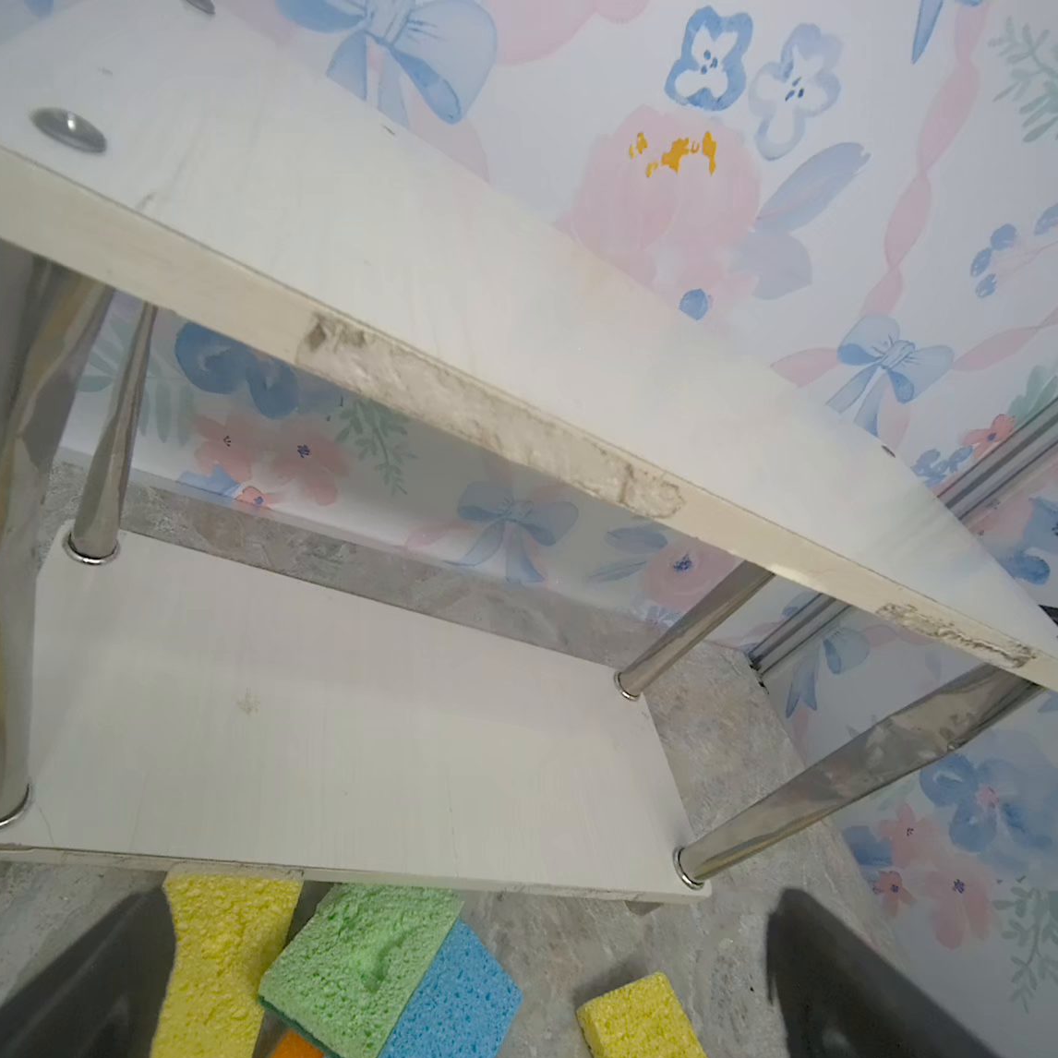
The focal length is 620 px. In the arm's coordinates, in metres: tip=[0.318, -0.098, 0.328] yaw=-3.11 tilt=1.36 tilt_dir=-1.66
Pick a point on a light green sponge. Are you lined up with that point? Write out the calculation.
Light green sponge: pixel (363, 957)
Spot straight below the gripper: below the picture
Offset right in the picture ≈ 0.089 m
Offset up in the picture ≈ 0.096 m
Picture right, in the arm's axes = (cos(yaw), sin(yaw)) = (cos(-3.11), sin(-3.11)) = (-1.000, -0.032)
Picture up, in the arm's axes = (-sin(yaw), cos(yaw)) = (0.032, -1.000)
Move = offset right · picture right + offset up · picture up = 0.089 · (-1.000, -0.032) + 0.096 · (0.032, -1.000) = (-0.086, -0.099) m
New position = tip + move = (0.318, -0.098) + (-0.086, -0.099) = (0.232, -0.197) m
Distance to move = √((-0.086)² + (-0.099)²) = 0.131 m
Lined up (within 0.02 m)? 0.131 ≥ 0.02, so no
